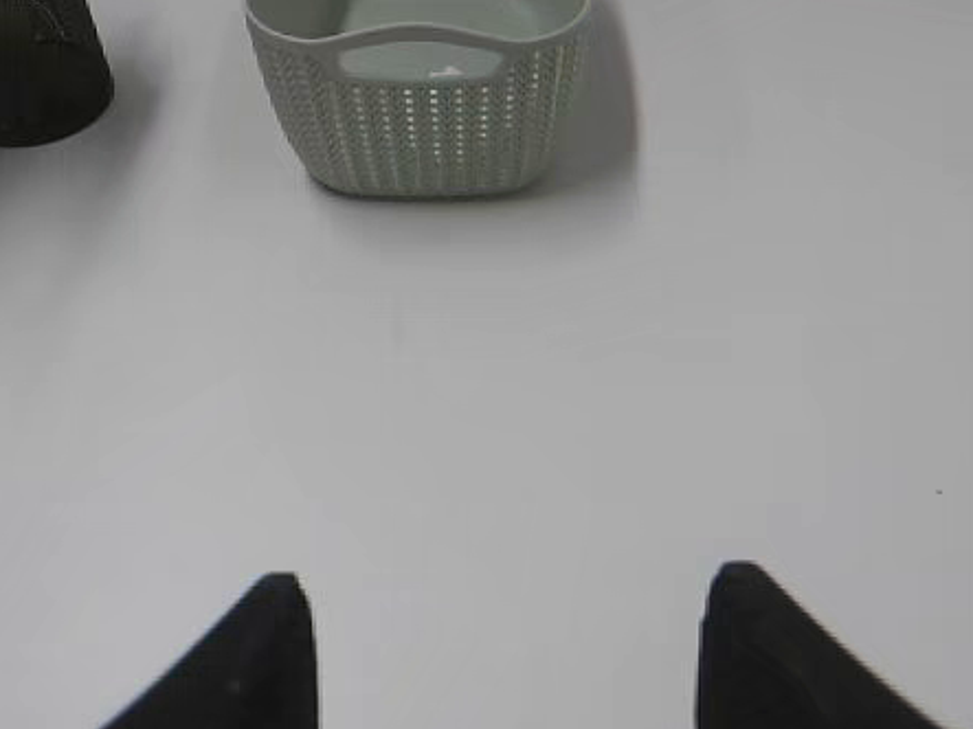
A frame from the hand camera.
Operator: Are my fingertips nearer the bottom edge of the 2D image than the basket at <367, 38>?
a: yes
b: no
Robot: a
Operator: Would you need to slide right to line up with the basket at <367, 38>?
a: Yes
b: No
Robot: b
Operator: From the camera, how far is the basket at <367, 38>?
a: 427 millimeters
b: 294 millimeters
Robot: a
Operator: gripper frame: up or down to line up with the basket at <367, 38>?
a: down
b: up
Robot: b
